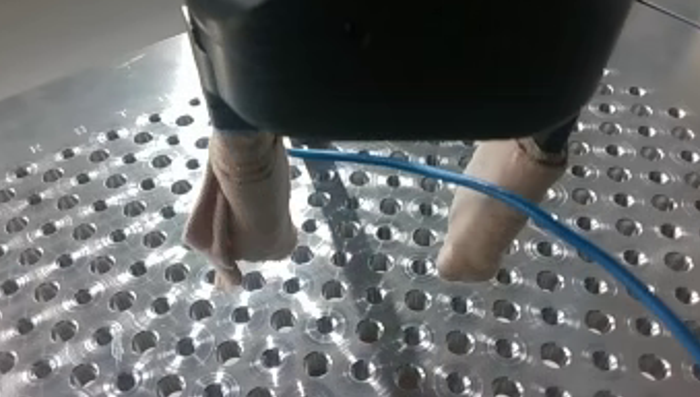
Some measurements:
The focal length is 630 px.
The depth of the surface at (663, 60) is 298mm.
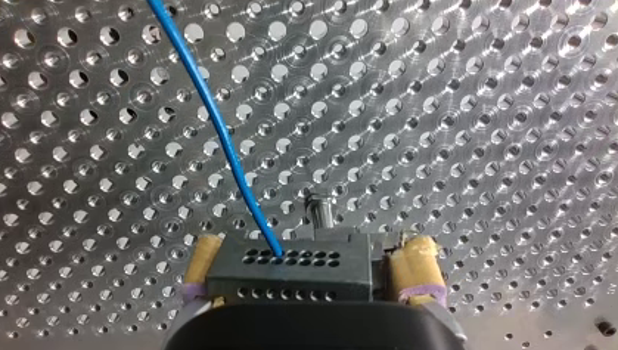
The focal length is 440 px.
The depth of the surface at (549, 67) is 232mm.
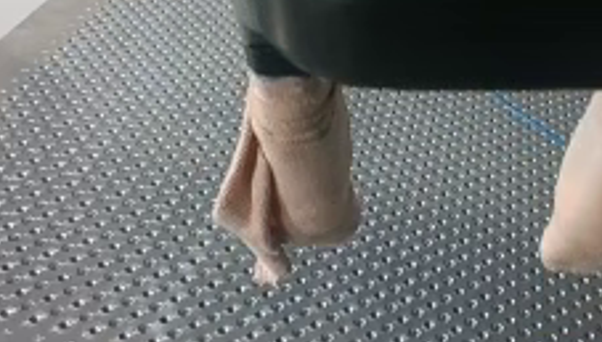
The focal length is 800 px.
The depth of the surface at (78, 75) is 812mm.
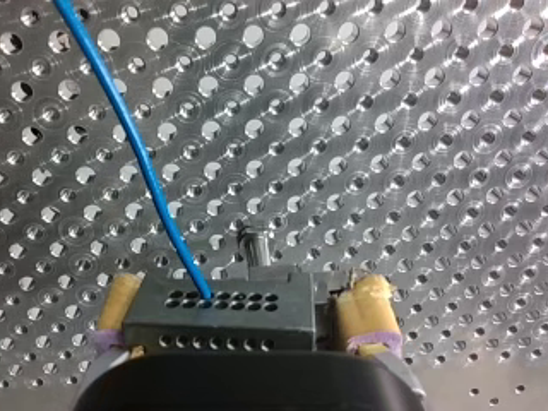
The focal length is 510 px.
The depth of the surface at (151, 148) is 236mm.
